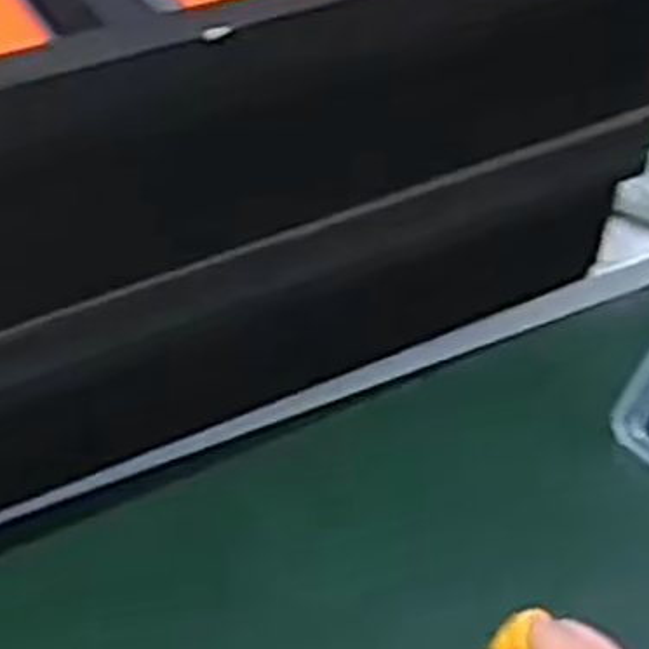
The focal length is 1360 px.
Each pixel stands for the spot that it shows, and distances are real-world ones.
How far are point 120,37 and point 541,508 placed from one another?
334 mm

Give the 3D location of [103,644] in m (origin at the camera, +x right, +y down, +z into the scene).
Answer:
(-0.077, 0.111, 0.480)

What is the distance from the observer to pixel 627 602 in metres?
0.60

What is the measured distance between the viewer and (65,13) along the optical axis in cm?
43.5

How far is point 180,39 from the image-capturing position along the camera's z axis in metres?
0.41

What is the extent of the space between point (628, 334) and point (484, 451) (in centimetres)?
9.0

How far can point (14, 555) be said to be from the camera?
50.8 cm

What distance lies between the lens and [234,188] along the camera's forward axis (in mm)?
472

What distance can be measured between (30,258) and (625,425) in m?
0.27

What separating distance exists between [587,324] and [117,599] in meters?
0.28

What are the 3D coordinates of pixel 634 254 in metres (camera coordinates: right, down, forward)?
(0.146, -0.033, 0.644)

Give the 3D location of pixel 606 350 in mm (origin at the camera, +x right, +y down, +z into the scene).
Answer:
(135, 12, 654)

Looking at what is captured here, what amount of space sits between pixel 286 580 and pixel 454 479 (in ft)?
0.53

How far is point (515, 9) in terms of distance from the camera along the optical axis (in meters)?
0.47

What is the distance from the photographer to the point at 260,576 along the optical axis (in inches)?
20.24

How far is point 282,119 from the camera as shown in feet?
1.53

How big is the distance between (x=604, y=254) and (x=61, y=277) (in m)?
0.29

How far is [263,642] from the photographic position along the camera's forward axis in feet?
1.60
